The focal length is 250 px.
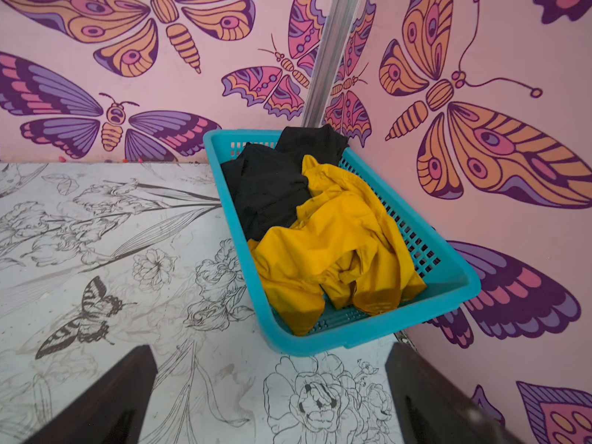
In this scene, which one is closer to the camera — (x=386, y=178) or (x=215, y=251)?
(x=215, y=251)

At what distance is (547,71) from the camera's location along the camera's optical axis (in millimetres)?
247

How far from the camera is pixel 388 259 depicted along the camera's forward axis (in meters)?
0.345

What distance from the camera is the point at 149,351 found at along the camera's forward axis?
0.295ft

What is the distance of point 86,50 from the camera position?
35.5cm

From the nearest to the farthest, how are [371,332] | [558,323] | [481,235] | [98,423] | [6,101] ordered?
[98,423]
[371,332]
[558,323]
[481,235]
[6,101]

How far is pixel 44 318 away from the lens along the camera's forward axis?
241mm

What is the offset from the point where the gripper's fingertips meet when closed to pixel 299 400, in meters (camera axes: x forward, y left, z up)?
(0.167, -0.012, -0.123)

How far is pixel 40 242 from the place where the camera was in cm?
29.4

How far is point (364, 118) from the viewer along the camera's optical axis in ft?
1.473

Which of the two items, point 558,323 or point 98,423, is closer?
point 98,423

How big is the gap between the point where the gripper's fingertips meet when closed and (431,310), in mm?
210

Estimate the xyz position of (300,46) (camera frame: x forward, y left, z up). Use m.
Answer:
(0.484, -0.006, 0.319)

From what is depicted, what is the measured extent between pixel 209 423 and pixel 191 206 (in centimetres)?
29.1

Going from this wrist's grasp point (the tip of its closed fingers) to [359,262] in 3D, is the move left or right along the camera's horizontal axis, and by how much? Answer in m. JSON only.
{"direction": "right", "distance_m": 0.089}

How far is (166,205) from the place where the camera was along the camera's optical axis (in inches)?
15.70

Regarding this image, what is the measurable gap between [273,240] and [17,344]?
27.3cm

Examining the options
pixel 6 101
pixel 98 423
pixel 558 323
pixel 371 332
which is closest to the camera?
pixel 98 423

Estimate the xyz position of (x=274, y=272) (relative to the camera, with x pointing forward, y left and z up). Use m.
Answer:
(0.294, 0.026, -0.056)

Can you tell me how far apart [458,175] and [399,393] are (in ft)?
0.969

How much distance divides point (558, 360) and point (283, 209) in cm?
30.8

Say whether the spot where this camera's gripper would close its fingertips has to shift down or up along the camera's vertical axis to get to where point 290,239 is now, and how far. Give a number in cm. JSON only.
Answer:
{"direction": "up", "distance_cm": 3.1}

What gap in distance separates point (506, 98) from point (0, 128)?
2.336 feet

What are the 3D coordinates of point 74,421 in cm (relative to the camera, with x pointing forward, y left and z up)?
(5.8, 5.5, -4.7)

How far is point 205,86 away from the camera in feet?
1.496

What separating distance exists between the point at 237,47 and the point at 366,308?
45.9 cm

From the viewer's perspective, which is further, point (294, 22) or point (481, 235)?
point (294, 22)
